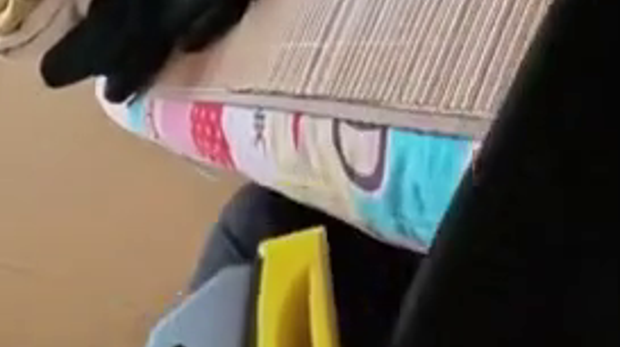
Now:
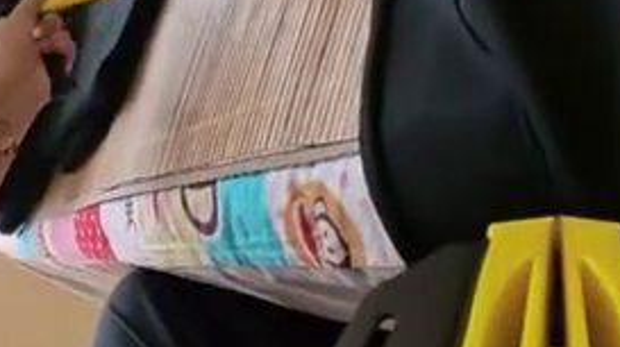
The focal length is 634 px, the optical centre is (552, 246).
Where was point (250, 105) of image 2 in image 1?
[448, 34]
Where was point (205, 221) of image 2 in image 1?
[363, 172]
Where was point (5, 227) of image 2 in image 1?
[113, 94]
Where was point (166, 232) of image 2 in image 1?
[306, 166]
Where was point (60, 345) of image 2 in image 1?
[162, 212]
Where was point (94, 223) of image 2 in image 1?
[214, 123]
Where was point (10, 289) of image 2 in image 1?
[117, 149]
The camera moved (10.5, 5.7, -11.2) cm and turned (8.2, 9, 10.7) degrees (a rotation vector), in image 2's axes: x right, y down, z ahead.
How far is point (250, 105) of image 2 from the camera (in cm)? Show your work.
Match in image 1: (448, 34)
Lens distortion: too large to triangulate
Estimated depth ~ 46.1 cm
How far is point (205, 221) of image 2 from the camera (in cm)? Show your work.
Match in image 1: (363, 172)
Lens distortion: too large to triangulate
Estimated depth ~ 47.8 cm
